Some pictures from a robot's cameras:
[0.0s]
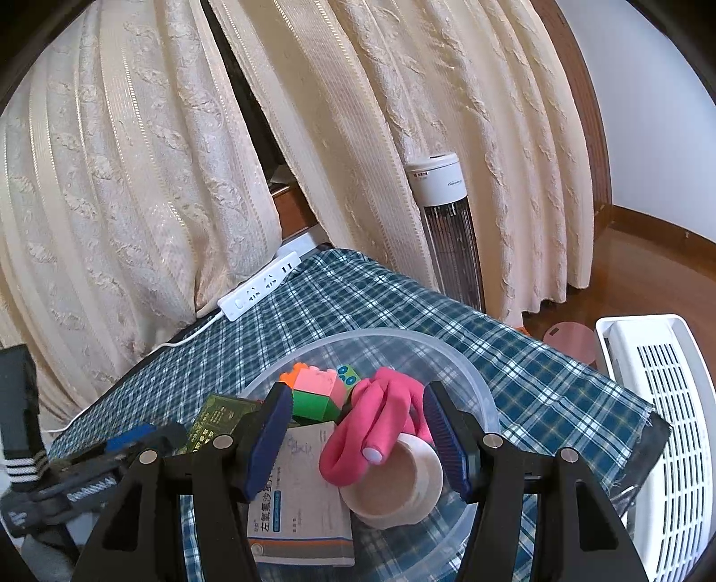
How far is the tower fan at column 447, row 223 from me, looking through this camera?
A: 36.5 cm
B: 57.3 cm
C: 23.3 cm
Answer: B
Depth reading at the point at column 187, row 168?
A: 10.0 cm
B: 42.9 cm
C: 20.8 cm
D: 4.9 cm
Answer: B
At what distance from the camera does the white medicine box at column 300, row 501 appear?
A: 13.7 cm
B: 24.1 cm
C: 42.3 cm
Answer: A
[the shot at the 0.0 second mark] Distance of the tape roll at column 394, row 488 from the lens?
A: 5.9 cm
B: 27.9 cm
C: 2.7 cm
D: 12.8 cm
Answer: D
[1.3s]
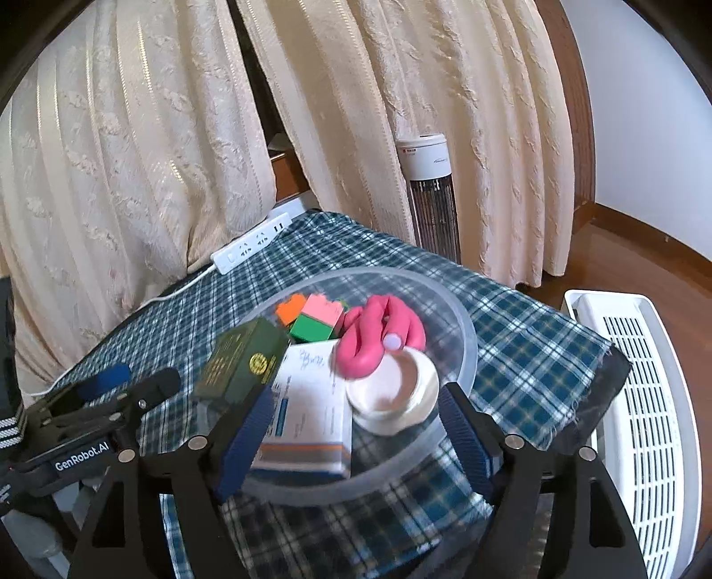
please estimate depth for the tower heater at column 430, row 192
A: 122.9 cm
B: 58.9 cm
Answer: B
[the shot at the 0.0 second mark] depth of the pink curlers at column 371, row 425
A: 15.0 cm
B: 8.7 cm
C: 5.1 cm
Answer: A
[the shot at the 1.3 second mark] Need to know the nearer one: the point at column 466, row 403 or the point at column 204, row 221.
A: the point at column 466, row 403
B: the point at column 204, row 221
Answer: A
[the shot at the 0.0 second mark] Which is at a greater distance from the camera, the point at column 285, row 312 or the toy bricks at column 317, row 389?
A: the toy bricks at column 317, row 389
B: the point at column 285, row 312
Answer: B
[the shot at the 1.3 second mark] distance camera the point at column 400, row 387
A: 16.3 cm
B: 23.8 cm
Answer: A
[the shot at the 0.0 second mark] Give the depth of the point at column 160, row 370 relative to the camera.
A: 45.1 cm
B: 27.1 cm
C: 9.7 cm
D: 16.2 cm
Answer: A
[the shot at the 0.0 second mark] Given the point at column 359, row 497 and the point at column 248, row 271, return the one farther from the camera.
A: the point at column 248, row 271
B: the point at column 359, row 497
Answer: A
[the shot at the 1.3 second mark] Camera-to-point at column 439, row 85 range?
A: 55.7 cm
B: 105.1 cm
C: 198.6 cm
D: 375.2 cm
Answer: A
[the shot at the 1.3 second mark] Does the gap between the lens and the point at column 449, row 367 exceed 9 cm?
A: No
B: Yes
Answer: B
